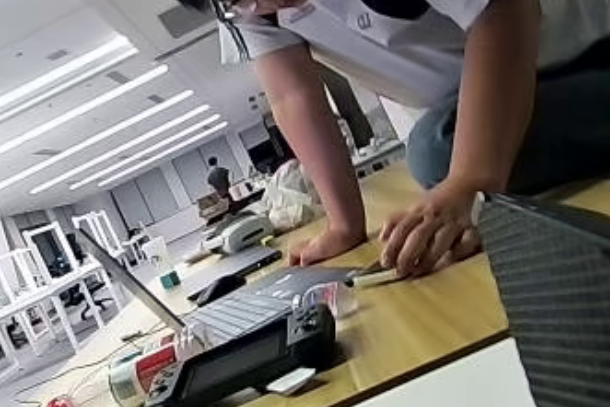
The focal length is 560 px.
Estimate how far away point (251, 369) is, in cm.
52.5
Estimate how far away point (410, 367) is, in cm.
43.8
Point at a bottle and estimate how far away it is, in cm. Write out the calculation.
Pixel: (115, 387)
Edge pixels: (118, 359), (139, 405)
Apparent size = √((139 − 118)² + (405 − 359)²) = 51 px
True size ≈ 5.6 cm
Depth = focal length × true size / apparent size = 560 × 5.6 / 51 = 61.5 cm
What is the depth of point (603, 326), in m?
0.061
